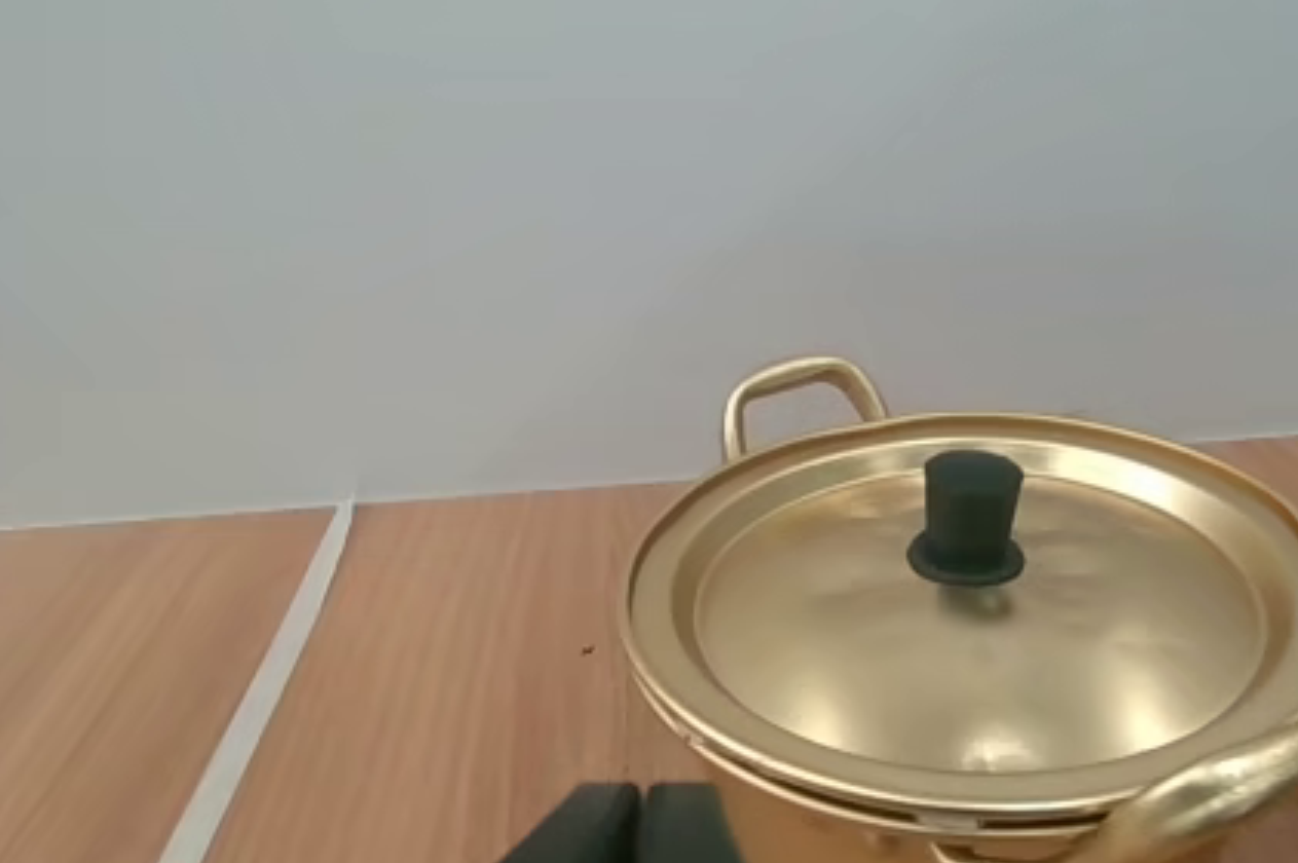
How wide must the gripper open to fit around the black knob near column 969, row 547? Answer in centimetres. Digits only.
2.0
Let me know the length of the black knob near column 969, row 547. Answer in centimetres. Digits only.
3.1
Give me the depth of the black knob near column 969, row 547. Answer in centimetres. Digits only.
27.4
